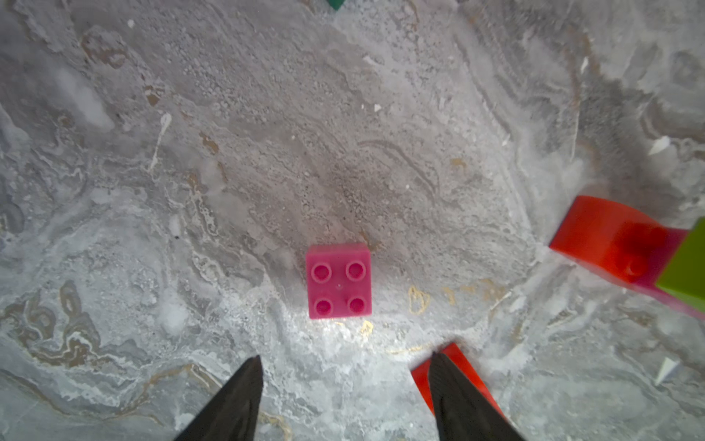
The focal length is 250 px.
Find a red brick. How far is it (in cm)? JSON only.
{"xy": [606, 241], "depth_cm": 12.4}
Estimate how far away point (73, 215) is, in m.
0.127
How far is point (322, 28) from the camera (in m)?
0.121
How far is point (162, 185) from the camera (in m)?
0.127
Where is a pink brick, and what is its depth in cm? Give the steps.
Position in the image: (338, 282)
Endpoints: (306, 282), (371, 279)
Size in pixels = √((371 − 306)² + (282 − 279)²) = 65 px
Physical size ≈ 3.1 cm
Depth = focal length × physical size ÷ size in pixels = 250 × 3.1 ÷ 65 = 11.9 cm
